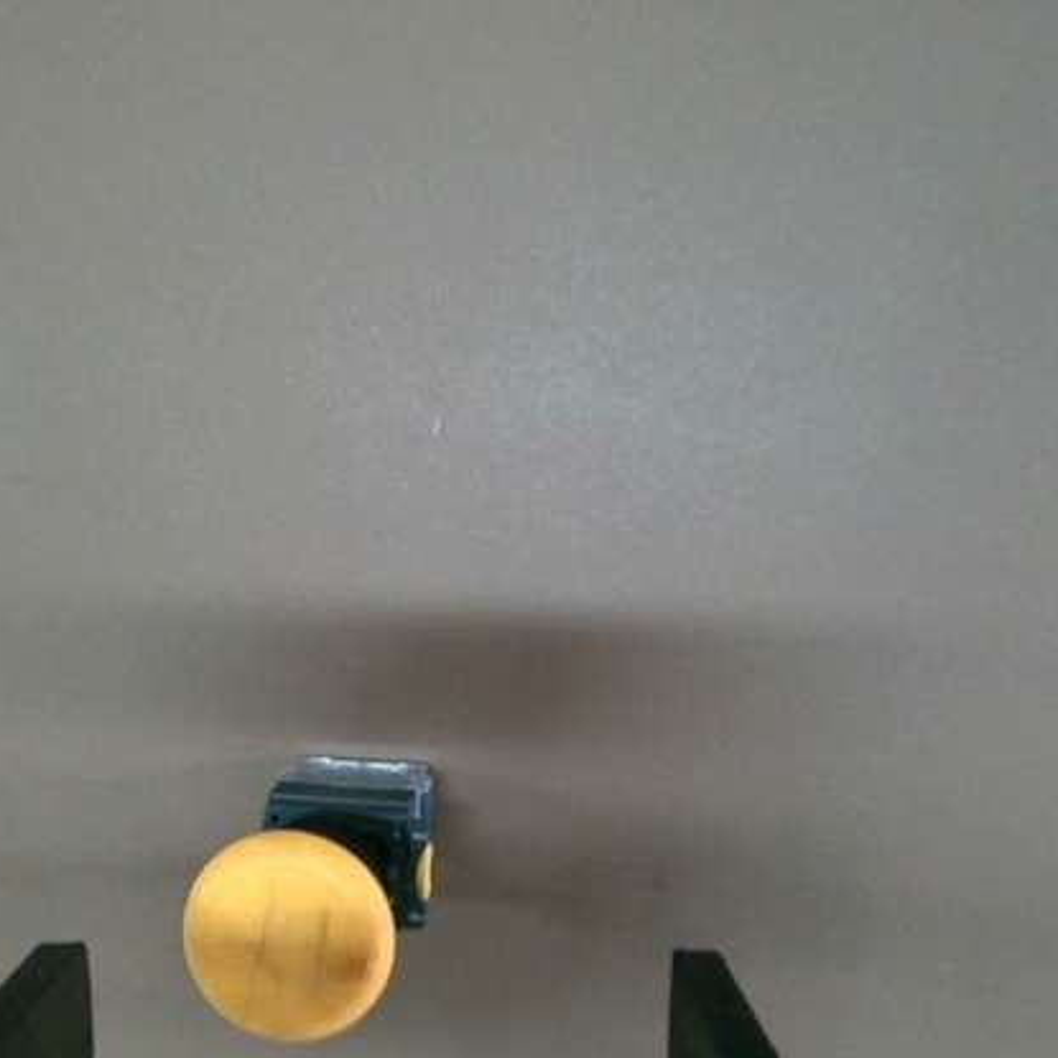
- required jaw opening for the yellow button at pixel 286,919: 3.8 cm
